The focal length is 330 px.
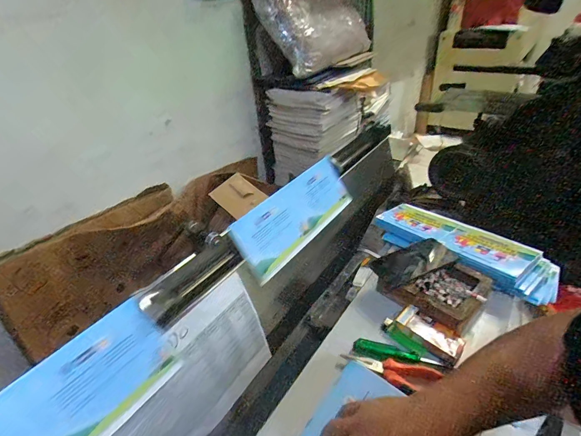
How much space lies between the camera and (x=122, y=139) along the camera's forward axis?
1294 millimetres

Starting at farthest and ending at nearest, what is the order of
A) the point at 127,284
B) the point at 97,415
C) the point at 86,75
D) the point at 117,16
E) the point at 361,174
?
the point at 361,174 > the point at 86,75 > the point at 117,16 > the point at 127,284 > the point at 97,415

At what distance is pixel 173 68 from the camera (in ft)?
3.79

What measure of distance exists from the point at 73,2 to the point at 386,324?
1.27 m

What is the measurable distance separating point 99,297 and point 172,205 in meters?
0.32

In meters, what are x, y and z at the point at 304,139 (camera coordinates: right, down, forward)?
(0.050, -0.280, 1.178)

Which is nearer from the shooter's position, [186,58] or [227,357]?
[227,357]

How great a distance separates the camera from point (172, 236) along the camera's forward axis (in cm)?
100.1

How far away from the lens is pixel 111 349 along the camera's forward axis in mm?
407

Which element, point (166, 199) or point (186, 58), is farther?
point (186, 58)

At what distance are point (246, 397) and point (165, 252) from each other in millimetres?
520

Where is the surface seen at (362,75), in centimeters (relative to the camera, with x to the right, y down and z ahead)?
(25.9, -51.0, 118.5)

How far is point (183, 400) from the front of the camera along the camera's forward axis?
0.49 m

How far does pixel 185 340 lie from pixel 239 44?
998 millimetres

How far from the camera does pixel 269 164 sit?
53.16 inches

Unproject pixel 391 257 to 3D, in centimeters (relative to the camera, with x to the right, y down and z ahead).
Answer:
(19.6, 7.6, 64.0)

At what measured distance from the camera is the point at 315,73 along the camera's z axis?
109.3 centimetres

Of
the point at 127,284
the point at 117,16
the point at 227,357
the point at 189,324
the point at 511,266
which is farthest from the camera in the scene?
the point at 117,16

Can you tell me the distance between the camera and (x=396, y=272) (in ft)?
2.03

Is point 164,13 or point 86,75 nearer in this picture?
point 164,13

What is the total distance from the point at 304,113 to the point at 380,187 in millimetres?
534

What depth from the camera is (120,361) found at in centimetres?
40.8

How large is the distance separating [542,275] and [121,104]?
4.436 ft
